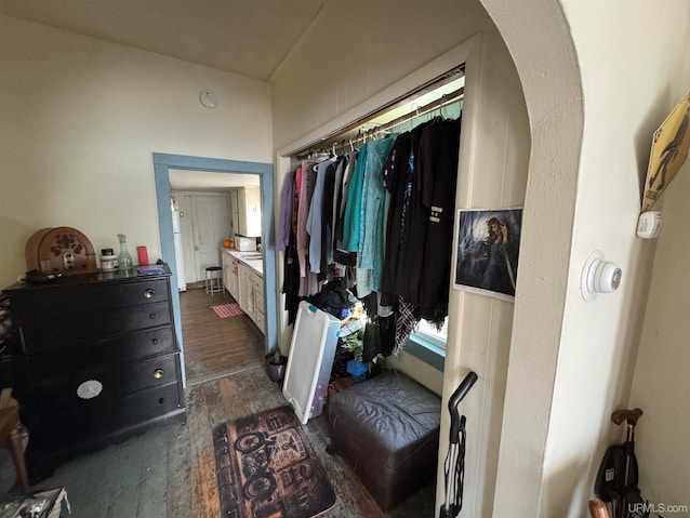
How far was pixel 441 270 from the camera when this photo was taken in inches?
39.7

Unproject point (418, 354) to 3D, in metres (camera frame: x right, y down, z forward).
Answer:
(0.48, 0.63, 1.78)

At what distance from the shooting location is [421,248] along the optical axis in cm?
105

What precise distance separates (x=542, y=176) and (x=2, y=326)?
8.34 ft

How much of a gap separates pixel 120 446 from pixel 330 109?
100 inches

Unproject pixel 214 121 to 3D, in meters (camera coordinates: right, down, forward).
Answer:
(-1.09, -1.15, 2.28)

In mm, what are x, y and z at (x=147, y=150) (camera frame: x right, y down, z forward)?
(-1500, -821, 2062)

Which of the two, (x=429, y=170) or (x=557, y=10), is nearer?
(x=557, y=10)

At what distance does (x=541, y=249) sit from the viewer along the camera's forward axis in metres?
0.63

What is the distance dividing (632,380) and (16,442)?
104 inches

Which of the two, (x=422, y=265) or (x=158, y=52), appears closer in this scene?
(x=422, y=265)

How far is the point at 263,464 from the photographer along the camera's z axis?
1.65 metres

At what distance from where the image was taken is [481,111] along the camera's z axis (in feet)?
2.71

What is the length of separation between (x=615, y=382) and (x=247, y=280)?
3.72 metres

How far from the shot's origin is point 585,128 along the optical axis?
0.55m

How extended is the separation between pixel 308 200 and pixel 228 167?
953 millimetres

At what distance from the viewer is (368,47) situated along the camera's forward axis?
1280mm

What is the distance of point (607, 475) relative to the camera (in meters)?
0.87

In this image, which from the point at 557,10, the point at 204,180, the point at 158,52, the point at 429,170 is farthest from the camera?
the point at 204,180

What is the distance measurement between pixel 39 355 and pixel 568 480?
2460mm

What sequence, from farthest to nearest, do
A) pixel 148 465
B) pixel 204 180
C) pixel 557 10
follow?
1. pixel 204 180
2. pixel 148 465
3. pixel 557 10

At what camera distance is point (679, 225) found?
0.78 meters

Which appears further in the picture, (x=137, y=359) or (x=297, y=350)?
(x=297, y=350)
